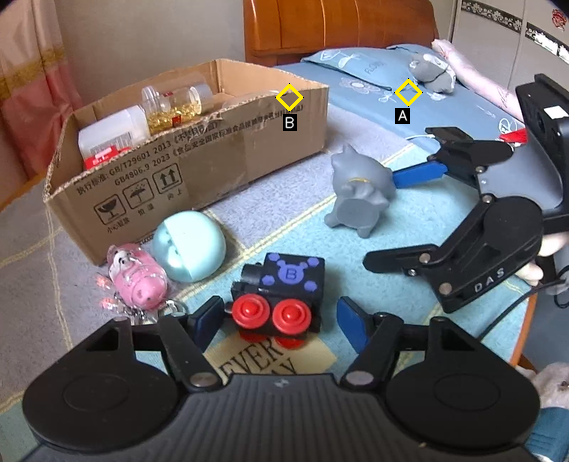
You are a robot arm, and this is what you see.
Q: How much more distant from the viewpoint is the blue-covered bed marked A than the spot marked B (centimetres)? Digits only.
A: 57.3
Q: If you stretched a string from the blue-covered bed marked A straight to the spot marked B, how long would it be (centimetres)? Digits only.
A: 83.5
